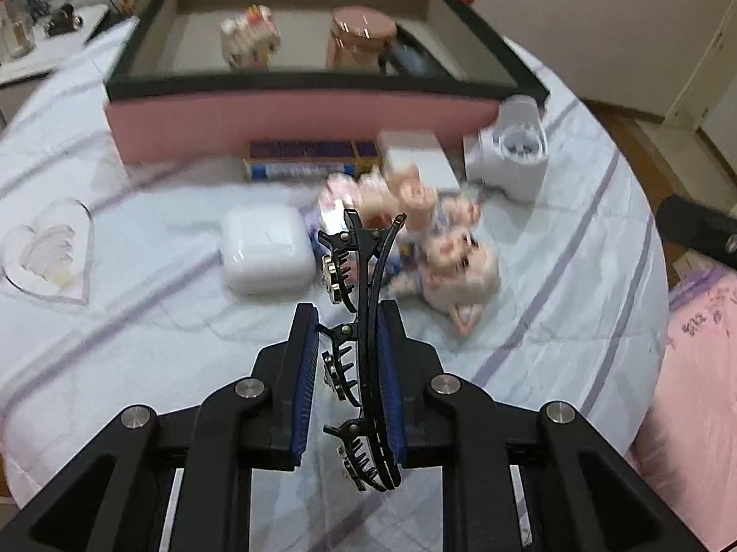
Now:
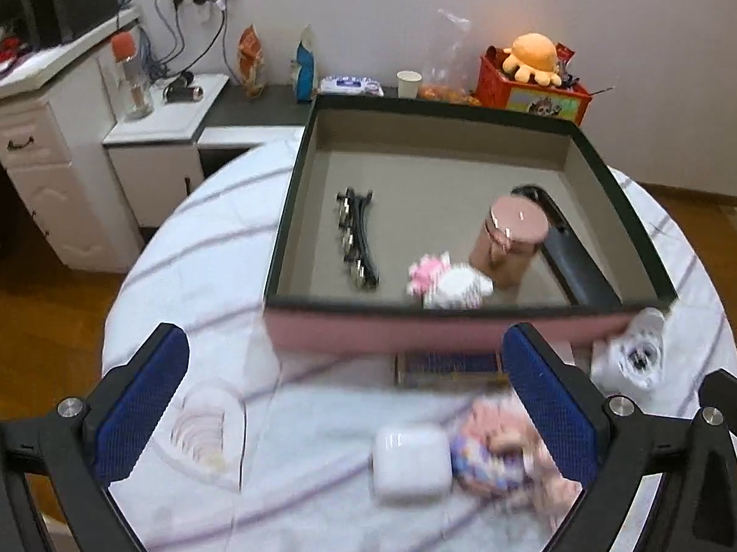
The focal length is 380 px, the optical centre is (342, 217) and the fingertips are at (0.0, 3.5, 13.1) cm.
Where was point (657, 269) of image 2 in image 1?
[522, 72]
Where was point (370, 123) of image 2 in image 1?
out of view
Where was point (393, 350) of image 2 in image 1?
[241, 143]
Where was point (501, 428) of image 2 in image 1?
[361, 198]
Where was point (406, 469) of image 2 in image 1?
[256, 249]
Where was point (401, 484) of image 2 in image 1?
[250, 266]
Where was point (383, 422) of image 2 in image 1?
[232, 209]
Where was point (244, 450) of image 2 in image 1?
[91, 260]
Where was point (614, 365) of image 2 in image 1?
[488, 151]
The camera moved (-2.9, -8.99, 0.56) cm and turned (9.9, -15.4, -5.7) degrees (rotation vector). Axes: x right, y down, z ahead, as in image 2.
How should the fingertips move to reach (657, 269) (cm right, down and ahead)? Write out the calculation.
Same point in image 1: (522, 72)
Lens distortion: too large to triangulate
Estimated depth ≈ 21.3 cm
Right of the camera ≈ 24.0 cm
Down from the camera ≈ 4.0 cm
Offset = (right, down, depth) - fingertips = (24.0, 4.0, 21.3) - (0.0, 3.5, 13.1) = (24.0, 0.5, 8.2) cm
Between the fingers? no
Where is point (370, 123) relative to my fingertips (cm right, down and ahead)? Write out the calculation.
Same point in image 1: out of view, so can't triangulate
Estimated depth ≈ 36.6 cm
Right of the camera ≈ 2.7 cm
Down from the camera ≈ -9.3 cm
Offset = (right, down, depth) - fingertips = (2.7, -9.3, 36.6) - (0.0, 3.5, 13.1) = (2.7, -12.8, 23.5) cm
Between the fingers? no
